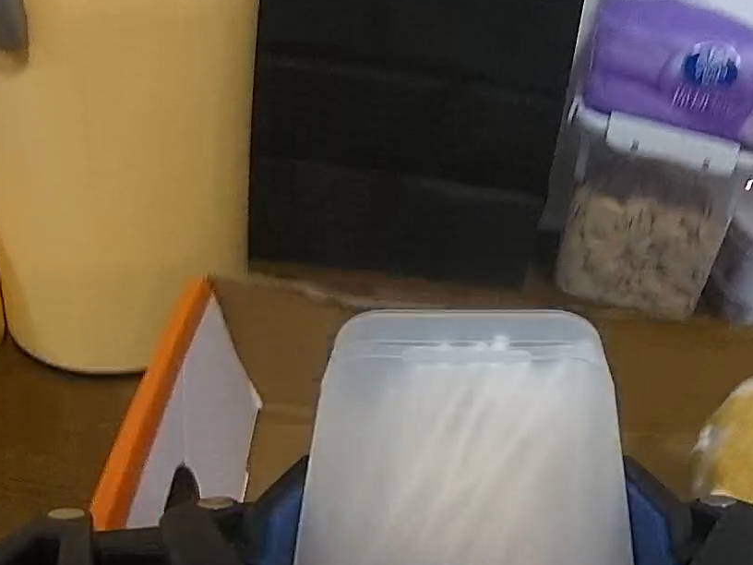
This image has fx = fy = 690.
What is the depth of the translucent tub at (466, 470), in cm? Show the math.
True size ≈ 5.9 cm
Opposite edges: (304, 490), (625, 488)
Size in the image = √((625 − 304)² + (490 − 488)²) = 321 px
Distance from the camera = focal length × true size / size in the image = 690 × 5.9 / 321 = 12.7 cm
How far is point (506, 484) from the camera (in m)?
0.122
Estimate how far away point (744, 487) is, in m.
0.209
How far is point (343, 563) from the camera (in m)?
0.113
